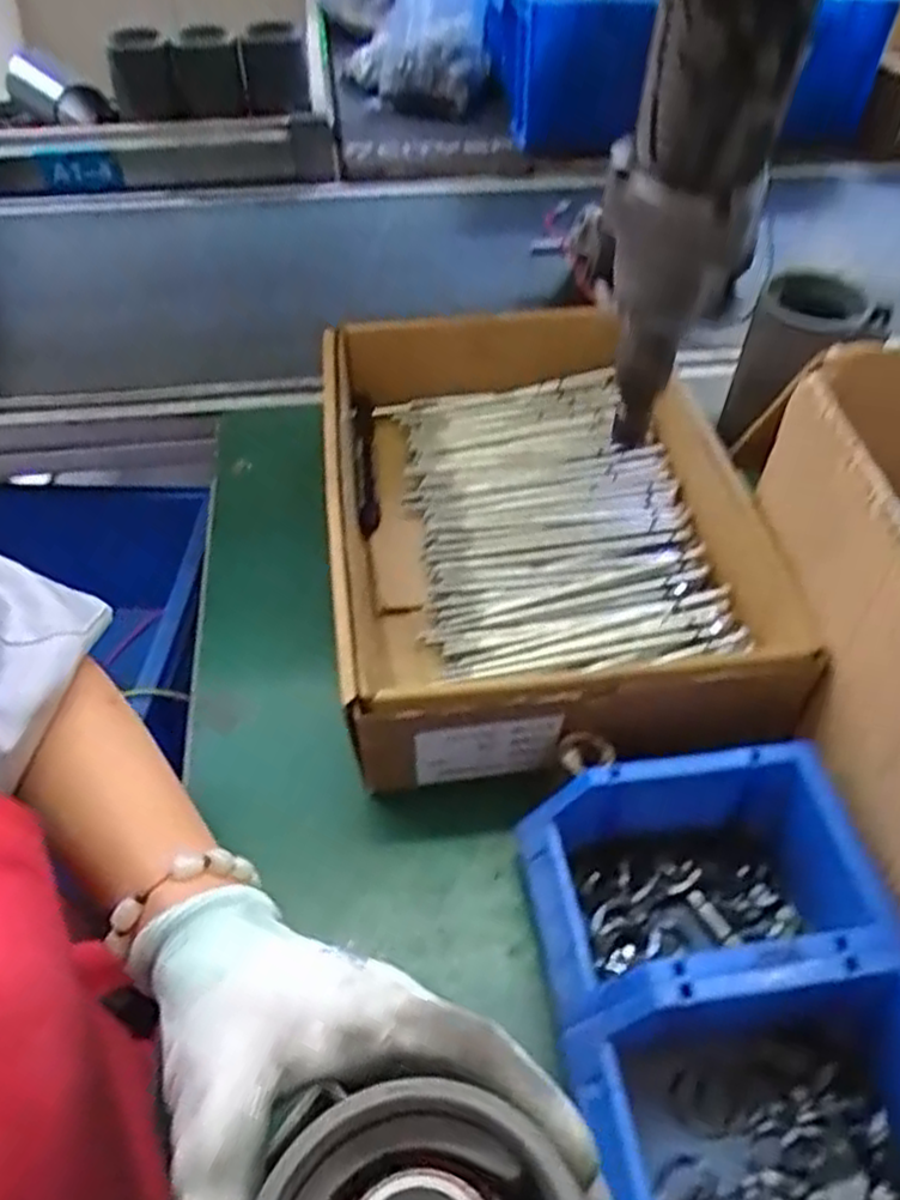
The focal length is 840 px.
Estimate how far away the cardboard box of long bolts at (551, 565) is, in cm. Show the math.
Opposite edges: (334, 647), (822, 647)
Actual size ≈ 33.9 cm
Size in pixels = 822 - 334 = 488 px
Distance = focal length * actual size / size in pixels = 840 * 33.9 / 488 = 58.4 cm
